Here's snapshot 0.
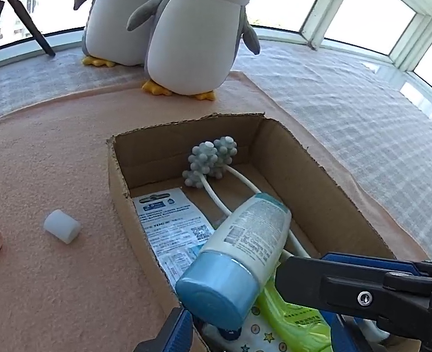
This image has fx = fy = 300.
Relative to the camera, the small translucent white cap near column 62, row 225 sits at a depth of 22 centimetres.
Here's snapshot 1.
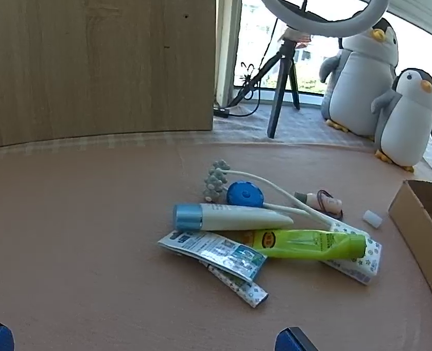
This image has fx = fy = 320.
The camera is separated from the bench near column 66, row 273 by 30 centimetres.
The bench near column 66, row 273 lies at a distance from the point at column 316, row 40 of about 74 centimetres.
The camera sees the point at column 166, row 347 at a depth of 25 centimetres.
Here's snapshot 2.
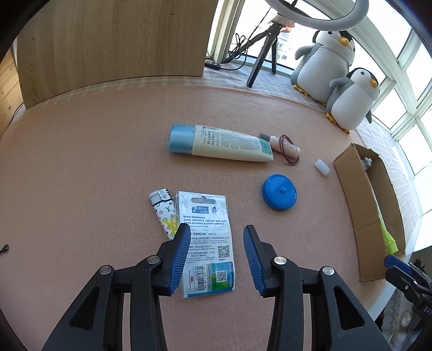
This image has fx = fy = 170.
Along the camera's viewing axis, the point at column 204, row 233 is 16 centimetres out.
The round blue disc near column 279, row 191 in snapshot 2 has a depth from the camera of 20 centimetres.
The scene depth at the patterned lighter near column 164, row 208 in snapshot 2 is 17 centimetres.
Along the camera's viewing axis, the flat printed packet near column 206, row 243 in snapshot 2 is 16 centimetres out.
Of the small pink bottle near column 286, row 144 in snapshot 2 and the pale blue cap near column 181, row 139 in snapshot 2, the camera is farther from the small pink bottle.
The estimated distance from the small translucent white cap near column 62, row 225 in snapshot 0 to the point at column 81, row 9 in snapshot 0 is 44 centimetres.
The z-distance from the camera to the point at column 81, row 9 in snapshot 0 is 45 centimetres.
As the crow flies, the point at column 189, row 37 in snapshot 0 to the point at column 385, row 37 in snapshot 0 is 117 centimetres.
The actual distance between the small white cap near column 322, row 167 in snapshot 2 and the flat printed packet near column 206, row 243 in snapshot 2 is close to 24 centimetres.
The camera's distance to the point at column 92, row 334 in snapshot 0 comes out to 18 centimetres.
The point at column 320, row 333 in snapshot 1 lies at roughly 29 centimetres from the camera.
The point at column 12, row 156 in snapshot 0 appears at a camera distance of 27 centimetres.
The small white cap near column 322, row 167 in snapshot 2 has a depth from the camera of 25 centimetres.
